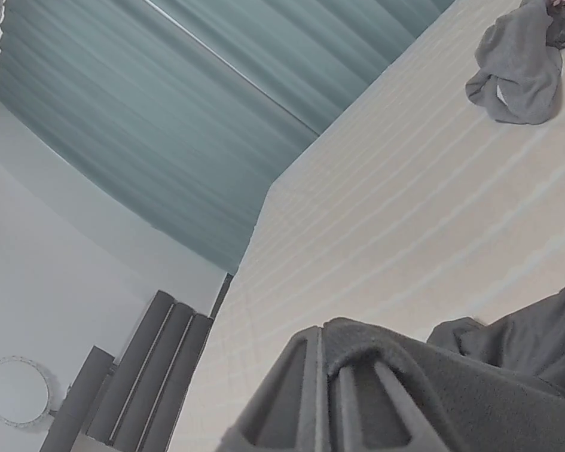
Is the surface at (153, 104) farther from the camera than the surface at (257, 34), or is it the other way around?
the surface at (153, 104)
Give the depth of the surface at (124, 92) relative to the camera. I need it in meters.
1.9 m
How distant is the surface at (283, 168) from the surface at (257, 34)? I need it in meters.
0.9 m
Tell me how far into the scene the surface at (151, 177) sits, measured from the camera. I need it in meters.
2.3 m
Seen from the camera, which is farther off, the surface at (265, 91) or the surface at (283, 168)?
the surface at (283, 168)
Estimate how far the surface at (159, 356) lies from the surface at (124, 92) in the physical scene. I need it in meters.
1.9 m
